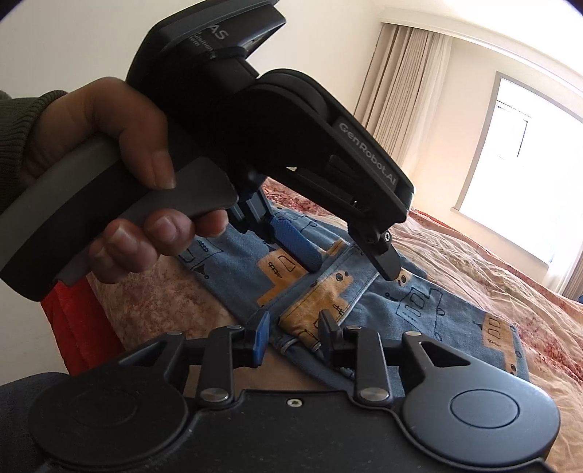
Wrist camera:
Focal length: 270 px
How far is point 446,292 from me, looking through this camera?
23.7 cm

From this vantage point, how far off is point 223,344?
8.3 cm

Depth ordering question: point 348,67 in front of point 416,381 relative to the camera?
no

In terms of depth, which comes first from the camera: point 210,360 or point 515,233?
point 210,360

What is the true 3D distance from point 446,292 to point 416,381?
20.5 cm

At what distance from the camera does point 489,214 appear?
263.9 cm

